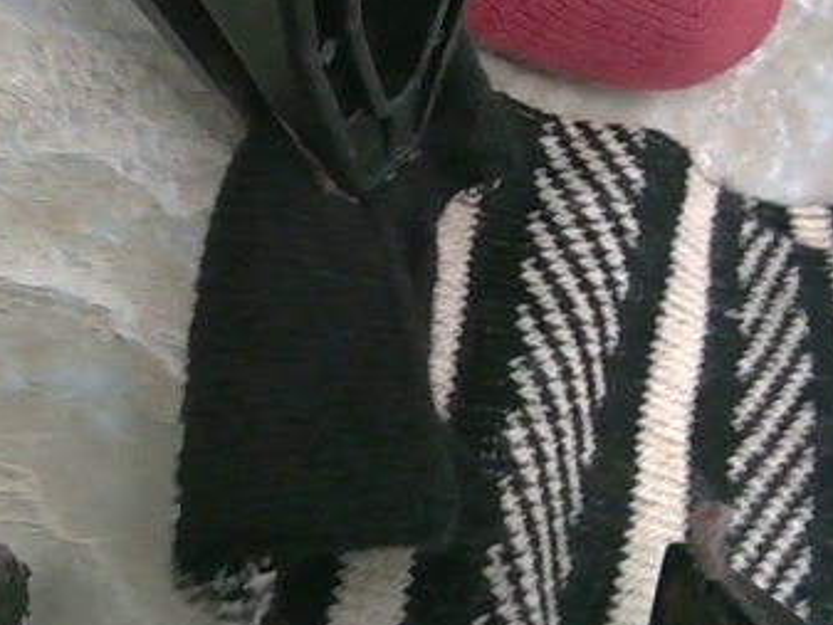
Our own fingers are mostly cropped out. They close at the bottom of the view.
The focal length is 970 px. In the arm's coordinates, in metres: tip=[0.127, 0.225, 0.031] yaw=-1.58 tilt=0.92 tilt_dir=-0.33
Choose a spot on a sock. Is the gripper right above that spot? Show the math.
Sock: pixel (470, 394)
Where the gripper would land: (264, 610)
Offset right in the picture ≈ 0.027 m
Offset up in the picture ≈ 0.027 m
Picture right, in the arm's axes = (cos(yaw), sin(yaw)) = (cos(-1.58), sin(-1.58)) = (-0.009, -1.000)
Picture up, in the arm's axes = (-sin(yaw), cos(yaw)) = (1.000, -0.009)
Move = offset right × picture right + offset up × picture up = 0.027 × (-0.009, -1.000) + 0.027 × (1.000, -0.009) = (0.027, -0.027) m
Goal = tip + move = (0.127, 0.225) + (0.027, -0.027) = (0.154, 0.198) m
Distance to move = √(0.027² + (-0.027)²) = 0.038 m
Lined up (within 0.02 m)? 0.038 ≥ 0.02, so no
